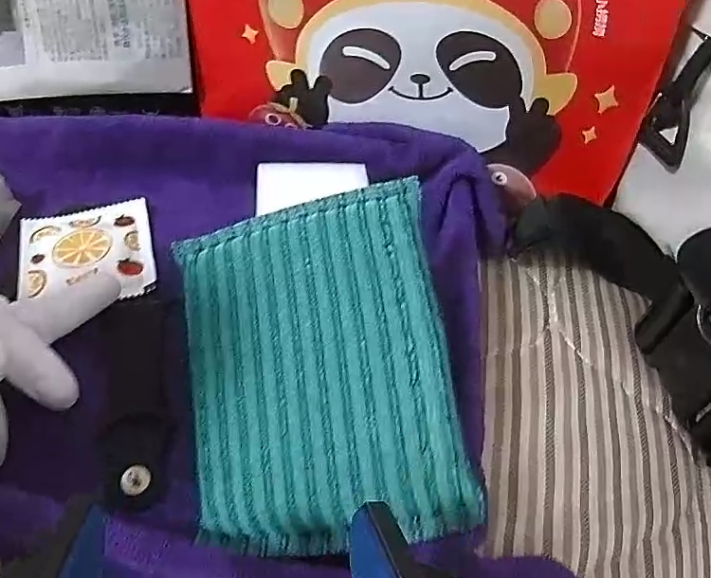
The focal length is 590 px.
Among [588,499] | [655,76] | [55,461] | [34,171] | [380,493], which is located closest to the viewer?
[380,493]

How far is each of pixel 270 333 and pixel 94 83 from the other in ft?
0.624

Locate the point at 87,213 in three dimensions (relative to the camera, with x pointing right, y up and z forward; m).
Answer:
(-0.132, 0.041, 0.269)

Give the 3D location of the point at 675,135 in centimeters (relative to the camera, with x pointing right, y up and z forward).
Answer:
(15.4, 7.5, 24.1)

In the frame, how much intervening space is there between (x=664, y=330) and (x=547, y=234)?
0.252ft

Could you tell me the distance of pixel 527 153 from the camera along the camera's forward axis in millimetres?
280

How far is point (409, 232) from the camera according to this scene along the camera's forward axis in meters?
0.191

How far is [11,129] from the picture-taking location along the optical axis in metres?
0.276

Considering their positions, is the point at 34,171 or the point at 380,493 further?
the point at 34,171

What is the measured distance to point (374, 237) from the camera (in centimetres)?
19.3

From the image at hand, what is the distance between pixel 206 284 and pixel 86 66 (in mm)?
164

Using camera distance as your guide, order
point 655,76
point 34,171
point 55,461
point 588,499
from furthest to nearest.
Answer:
point 34,171 > point 655,76 > point 588,499 > point 55,461

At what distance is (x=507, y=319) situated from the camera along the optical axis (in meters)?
0.264

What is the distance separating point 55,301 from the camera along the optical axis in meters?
0.212

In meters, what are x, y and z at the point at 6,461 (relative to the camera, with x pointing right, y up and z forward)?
(-0.130, -0.064, 0.183)

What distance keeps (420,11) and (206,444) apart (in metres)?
0.200

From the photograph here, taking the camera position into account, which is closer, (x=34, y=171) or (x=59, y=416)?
(x=59, y=416)

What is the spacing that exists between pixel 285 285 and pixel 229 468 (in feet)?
0.205

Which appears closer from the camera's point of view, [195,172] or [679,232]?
[679,232]

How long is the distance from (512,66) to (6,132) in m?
0.266

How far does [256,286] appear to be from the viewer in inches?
7.75

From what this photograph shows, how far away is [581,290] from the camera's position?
0.925ft

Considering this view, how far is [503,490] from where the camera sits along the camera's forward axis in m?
0.207
